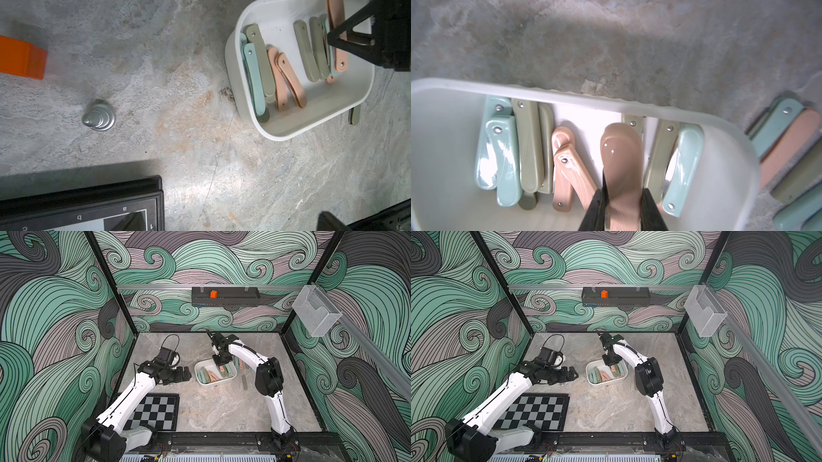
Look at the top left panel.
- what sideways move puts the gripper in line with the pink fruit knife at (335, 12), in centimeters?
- right by 15.0 cm
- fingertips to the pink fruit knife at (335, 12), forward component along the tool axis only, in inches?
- 8.7 in
